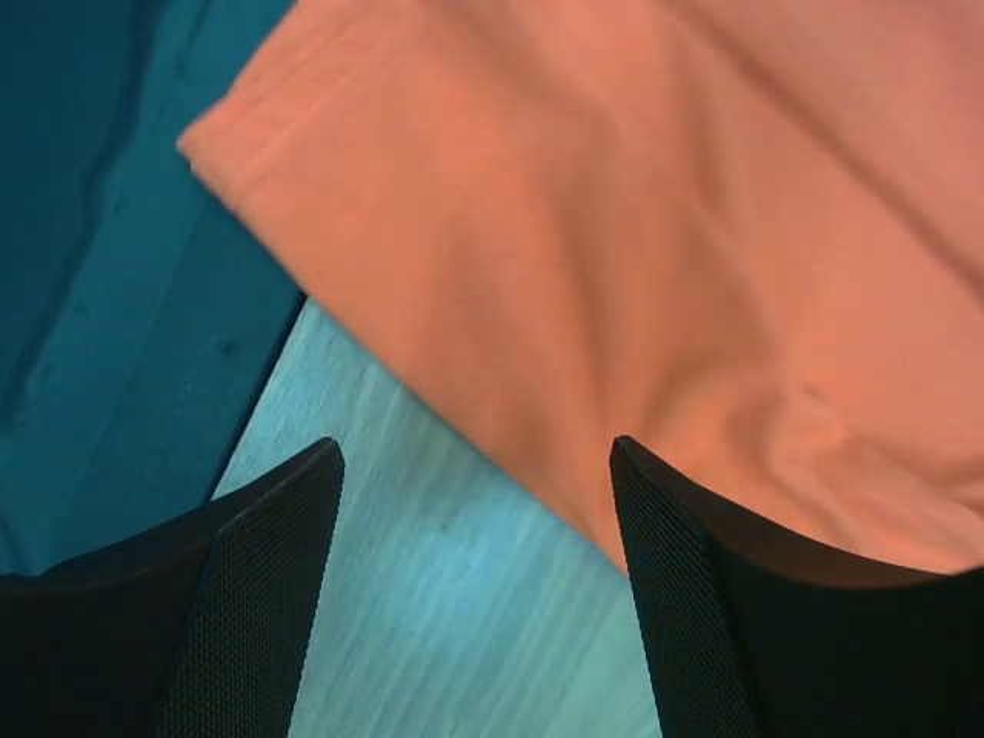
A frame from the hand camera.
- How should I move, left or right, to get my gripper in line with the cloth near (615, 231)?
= right
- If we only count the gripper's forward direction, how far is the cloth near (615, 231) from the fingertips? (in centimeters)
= 8.1
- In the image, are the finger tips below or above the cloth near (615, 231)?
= below
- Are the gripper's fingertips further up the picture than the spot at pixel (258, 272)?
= no
